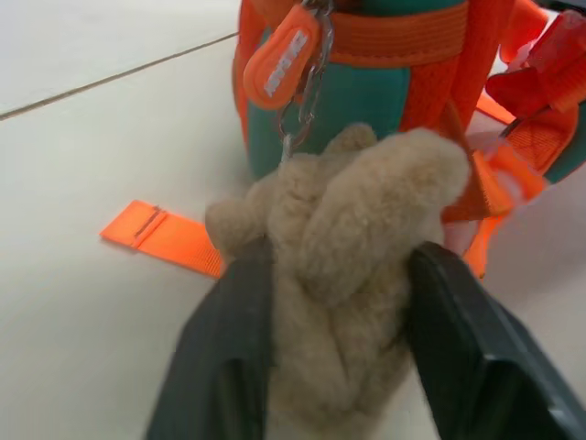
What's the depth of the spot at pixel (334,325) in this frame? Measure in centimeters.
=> 8.2 centimeters
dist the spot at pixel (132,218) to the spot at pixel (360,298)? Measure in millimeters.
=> 110 millimeters
